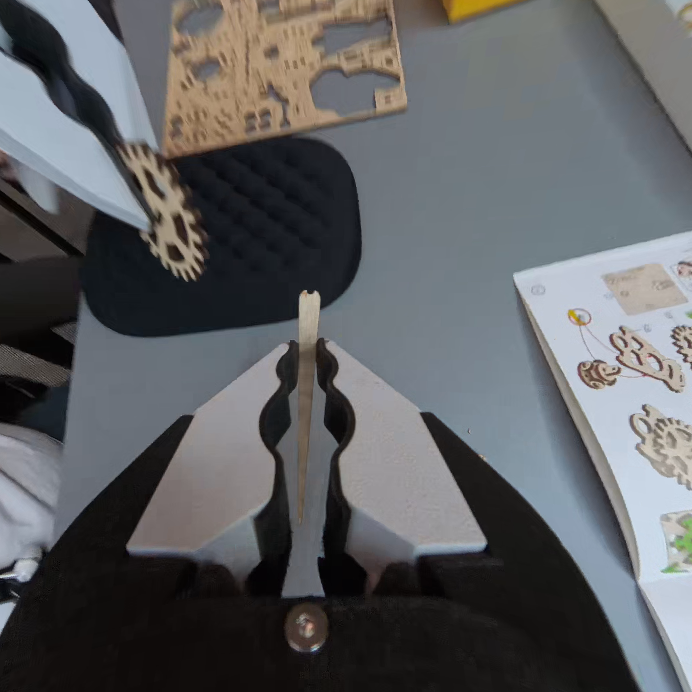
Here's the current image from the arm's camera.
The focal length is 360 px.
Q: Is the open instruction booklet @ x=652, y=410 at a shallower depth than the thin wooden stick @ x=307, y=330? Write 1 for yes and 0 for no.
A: 0
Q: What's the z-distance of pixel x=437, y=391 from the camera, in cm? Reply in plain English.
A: Pixel x=437, y=391 lies at roughly 19.7 centimeters from the camera.
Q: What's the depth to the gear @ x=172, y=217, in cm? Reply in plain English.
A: The z-distance from the camera to the gear @ x=172, y=217 is 11.6 centimeters.
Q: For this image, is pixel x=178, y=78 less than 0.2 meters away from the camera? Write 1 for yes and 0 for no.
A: 0
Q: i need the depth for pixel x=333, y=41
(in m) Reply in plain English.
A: Pixel x=333, y=41 lies at roughly 0.293 meters from the camera.
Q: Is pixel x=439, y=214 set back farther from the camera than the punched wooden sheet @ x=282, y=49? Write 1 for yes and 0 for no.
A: 0
